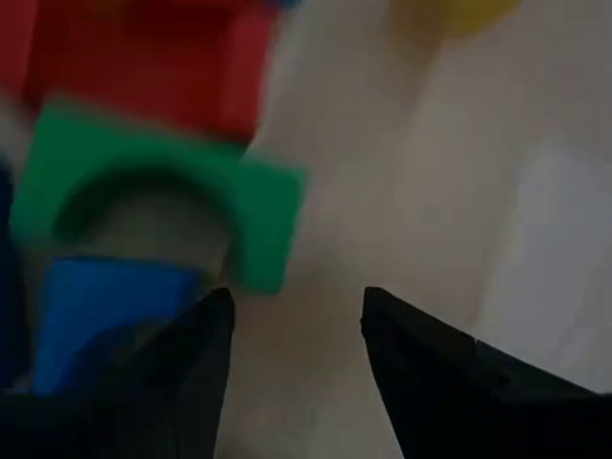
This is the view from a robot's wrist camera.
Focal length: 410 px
To close up the packing gap between the gripper and the blue block located at (105,313), which direction should the blue block located at (105,313) be pushed, as seen from the camera, right or left?
a) left
b) right
b
Which is nearer to bumping into the bottom border of the picture: the blue block located at (105,313) or the green arch block located at (156,147)?
a) the green arch block
b) the blue block
b
Would rotating the camera to the right push the blue block located at (105,313) further from the centre of view?
a) no
b) yes
b
